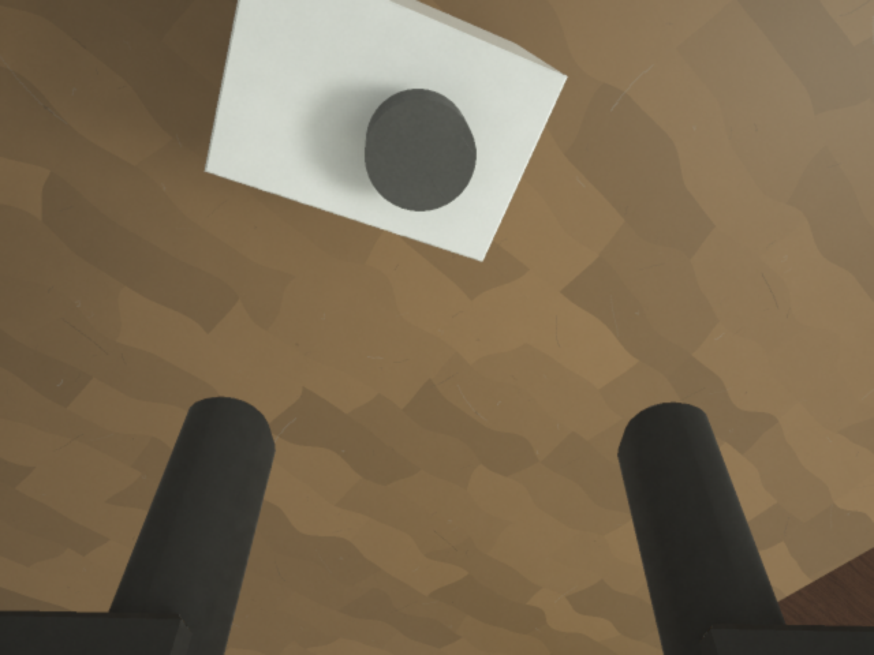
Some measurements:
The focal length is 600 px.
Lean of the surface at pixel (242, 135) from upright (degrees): 90
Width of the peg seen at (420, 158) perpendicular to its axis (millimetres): 23
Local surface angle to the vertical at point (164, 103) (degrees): 90
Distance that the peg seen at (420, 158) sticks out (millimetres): 11
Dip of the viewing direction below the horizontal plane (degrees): 58
